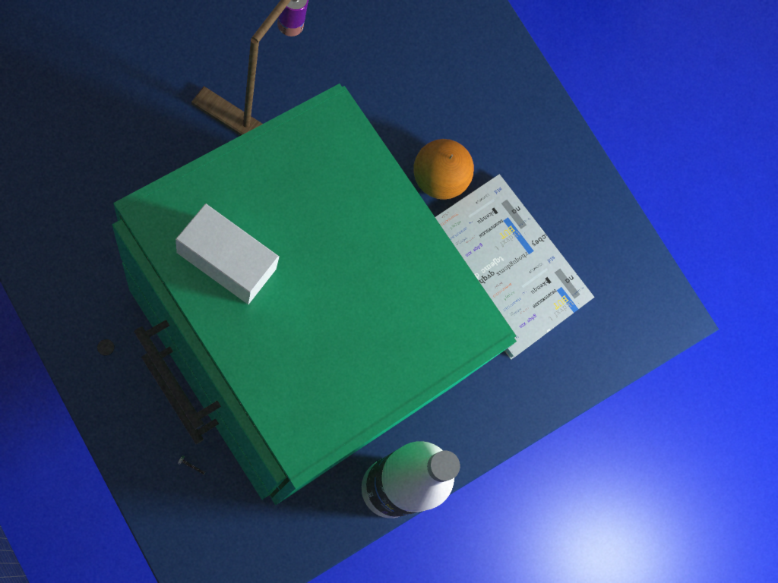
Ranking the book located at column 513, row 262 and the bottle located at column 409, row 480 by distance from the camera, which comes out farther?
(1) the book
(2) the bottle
(1) the book
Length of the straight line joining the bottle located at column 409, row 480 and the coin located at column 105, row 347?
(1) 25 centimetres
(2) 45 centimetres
(2) 45 centimetres
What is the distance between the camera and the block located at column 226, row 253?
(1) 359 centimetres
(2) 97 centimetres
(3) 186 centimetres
(2) 97 centimetres
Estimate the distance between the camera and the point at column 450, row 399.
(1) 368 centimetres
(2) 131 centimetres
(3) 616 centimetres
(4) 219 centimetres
(2) 131 centimetres
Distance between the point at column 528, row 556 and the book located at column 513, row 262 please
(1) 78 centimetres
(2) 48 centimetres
(1) 78 centimetres
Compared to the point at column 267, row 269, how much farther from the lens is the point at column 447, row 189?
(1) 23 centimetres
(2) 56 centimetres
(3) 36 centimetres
(3) 36 centimetres
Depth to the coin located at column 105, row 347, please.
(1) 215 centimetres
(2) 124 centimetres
(2) 124 centimetres
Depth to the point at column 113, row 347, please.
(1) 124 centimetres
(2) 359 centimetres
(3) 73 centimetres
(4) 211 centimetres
(1) 124 centimetres
